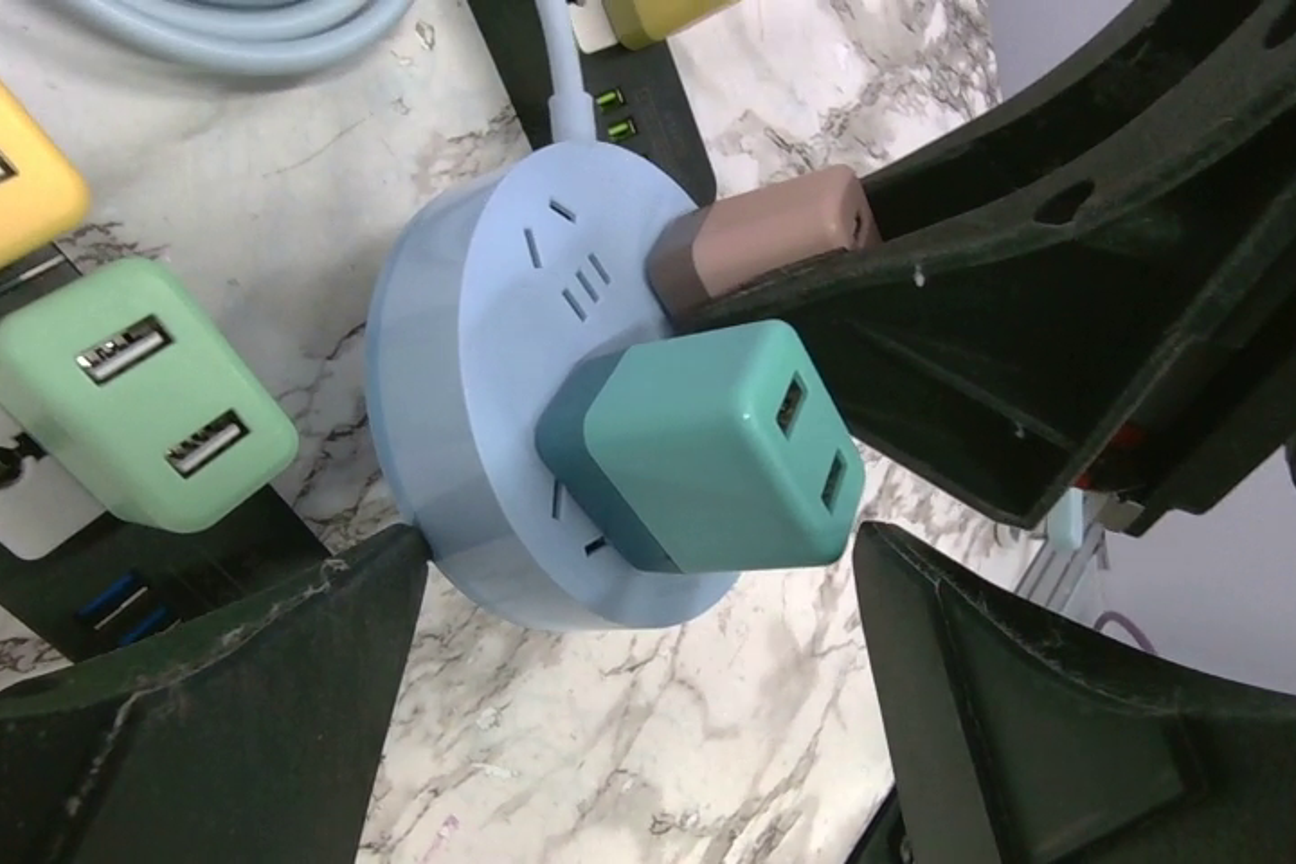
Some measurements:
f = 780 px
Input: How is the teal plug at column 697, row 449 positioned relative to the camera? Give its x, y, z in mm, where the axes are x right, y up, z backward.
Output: (3, -1, -123)
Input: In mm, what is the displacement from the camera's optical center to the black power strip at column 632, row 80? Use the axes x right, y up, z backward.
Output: (-16, 117, -253)
